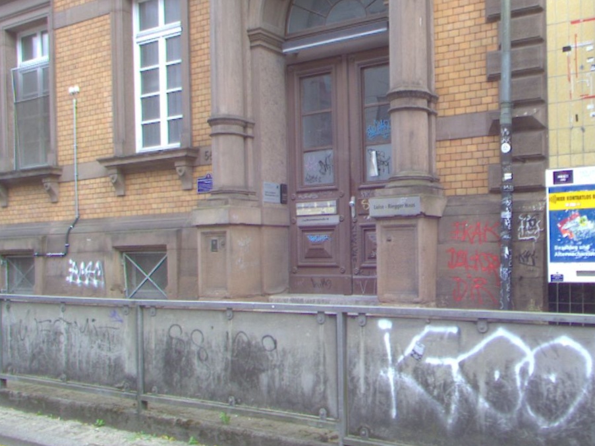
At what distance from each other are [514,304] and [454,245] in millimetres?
892

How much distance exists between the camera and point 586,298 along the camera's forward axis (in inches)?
232

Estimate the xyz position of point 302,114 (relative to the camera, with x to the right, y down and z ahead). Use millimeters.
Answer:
(90, -1397, 8868)

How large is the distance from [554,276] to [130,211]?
258 inches

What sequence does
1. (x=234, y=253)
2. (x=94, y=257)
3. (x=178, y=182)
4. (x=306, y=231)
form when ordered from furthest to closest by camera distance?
(x=94, y=257) > (x=178, y=182) > (x=306, y=231) > (x=234, y=253)

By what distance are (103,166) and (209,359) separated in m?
6.19

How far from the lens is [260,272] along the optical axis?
27.8ft

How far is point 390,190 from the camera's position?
22.3 feet

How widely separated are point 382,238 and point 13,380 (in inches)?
154

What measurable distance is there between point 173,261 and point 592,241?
564 cm

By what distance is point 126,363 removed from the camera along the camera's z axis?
564cm

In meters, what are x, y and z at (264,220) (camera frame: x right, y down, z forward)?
(-0.40, -0.03, 8.51)

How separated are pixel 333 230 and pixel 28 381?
150 inches

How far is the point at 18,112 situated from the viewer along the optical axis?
12208 millimetres

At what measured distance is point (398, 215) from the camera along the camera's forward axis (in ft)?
21.9

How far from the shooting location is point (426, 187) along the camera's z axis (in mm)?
6635

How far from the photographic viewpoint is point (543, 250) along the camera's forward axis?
6039mm

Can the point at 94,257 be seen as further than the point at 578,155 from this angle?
Yes

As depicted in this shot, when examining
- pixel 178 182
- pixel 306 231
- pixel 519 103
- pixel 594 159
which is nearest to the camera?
pixel 594 159

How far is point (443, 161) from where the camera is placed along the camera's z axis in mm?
6922

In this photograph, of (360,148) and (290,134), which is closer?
(360,148)

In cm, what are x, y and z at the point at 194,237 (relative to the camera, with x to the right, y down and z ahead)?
(-133, 20, 899)

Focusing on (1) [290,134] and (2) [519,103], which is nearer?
(2) [519,103]
